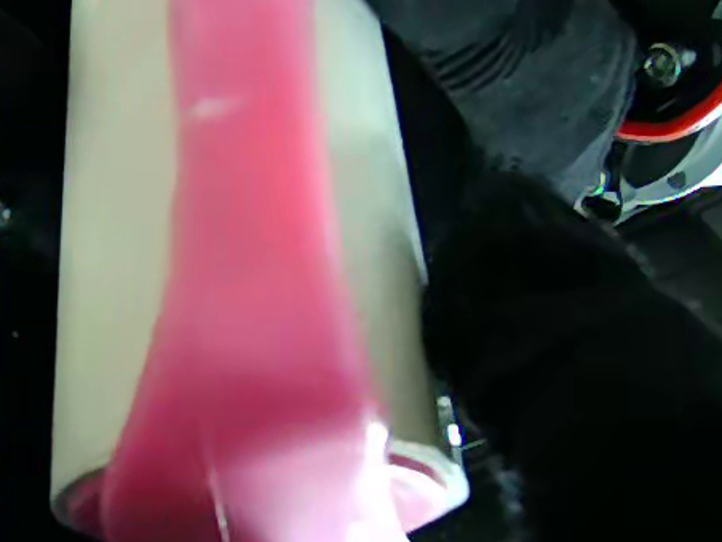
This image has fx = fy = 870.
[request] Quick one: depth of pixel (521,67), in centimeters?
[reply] 13.6cm
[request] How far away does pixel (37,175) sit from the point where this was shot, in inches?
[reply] 4.9in
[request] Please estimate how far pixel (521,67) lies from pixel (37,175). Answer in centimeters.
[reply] 7.2cm
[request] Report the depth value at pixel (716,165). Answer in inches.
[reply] 8.8in
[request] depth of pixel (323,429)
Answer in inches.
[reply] 3.1in
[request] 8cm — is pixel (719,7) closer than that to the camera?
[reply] no
